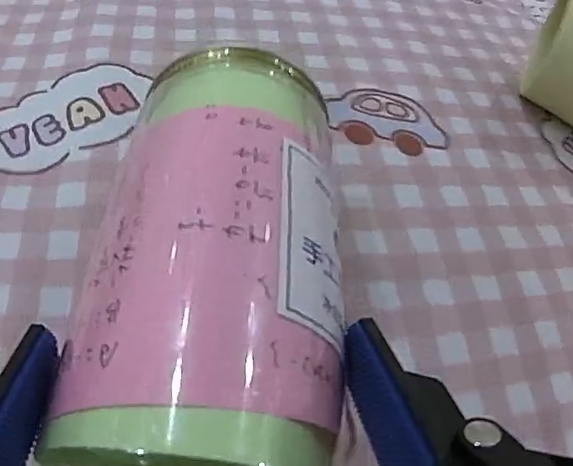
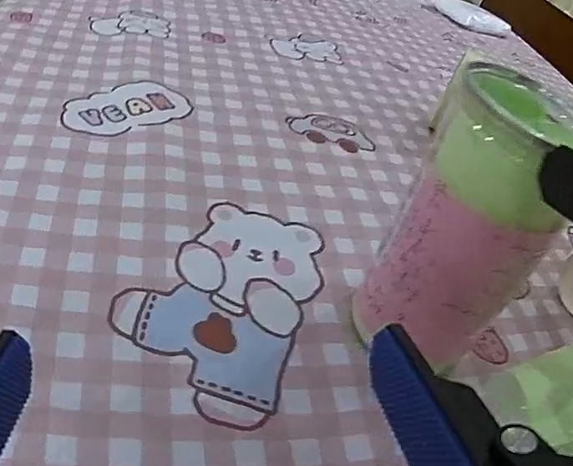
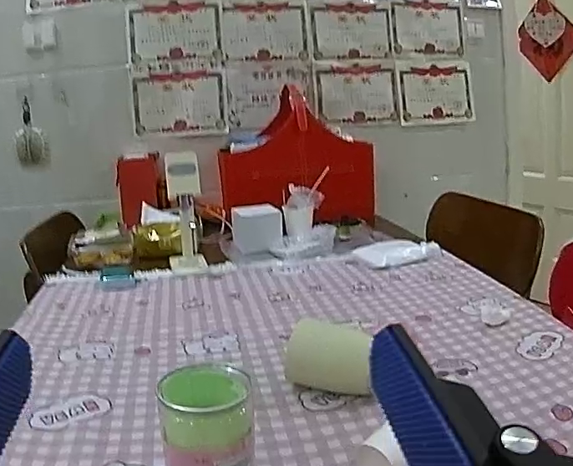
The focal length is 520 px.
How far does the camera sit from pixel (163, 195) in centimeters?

Looks like 137cm.

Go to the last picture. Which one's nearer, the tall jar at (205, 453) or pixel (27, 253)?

The tall jar at (205, 453) is closer to the camera.

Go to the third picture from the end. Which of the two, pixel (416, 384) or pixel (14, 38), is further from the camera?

Pixel (14, 38) lies farther out.

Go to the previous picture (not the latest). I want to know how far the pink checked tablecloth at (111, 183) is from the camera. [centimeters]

It's roughly 28cm from the lens.

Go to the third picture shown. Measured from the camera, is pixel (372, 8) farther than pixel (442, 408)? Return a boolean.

true

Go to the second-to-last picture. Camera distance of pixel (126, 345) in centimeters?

About 21cm from the camera.

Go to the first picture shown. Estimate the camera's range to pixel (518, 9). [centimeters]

Roughly 38cm from the viewpoint.

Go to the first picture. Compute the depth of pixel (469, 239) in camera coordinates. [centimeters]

Depth: 22cm.

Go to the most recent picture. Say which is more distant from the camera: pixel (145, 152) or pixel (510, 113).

Pixel (510, 113) is the more distant one.

